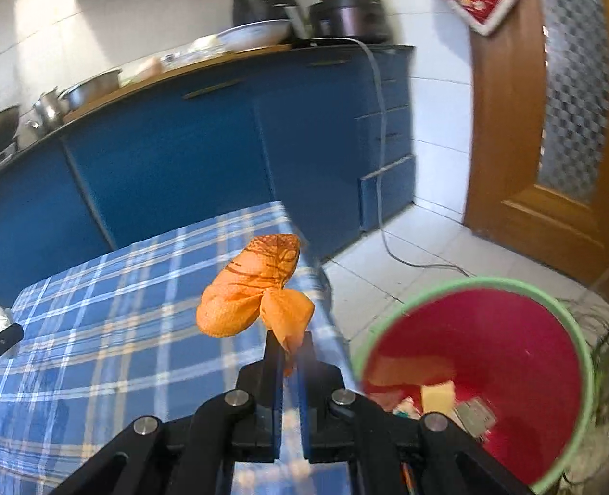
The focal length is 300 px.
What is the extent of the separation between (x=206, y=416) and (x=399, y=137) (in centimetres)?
128.6

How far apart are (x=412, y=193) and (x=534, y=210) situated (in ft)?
2.051

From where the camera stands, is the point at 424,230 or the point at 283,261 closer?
the point at 283,261

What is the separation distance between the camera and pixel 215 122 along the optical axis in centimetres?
66.0

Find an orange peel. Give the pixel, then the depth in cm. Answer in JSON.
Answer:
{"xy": [252, 290], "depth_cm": 13.6}

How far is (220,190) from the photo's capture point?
0.748m

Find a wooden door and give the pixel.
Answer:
(572, 114)

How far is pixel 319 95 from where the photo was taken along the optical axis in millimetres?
823

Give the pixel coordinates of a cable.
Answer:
(379, 196)

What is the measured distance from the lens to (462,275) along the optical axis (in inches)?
39.76

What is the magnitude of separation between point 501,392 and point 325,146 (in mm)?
833

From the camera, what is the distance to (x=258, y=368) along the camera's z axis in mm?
91

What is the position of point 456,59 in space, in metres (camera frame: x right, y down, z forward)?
(0.599, -0.736, 0.867)

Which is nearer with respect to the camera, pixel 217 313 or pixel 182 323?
pixel 217 313

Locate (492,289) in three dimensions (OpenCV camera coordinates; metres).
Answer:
(0.208, 0.043, 0.276)

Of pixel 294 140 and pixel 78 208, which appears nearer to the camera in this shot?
pixel 78 208

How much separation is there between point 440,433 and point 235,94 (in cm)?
77.2

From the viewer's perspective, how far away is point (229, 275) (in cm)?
14.3

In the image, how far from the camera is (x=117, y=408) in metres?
0.200

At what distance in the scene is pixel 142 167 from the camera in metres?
0.586
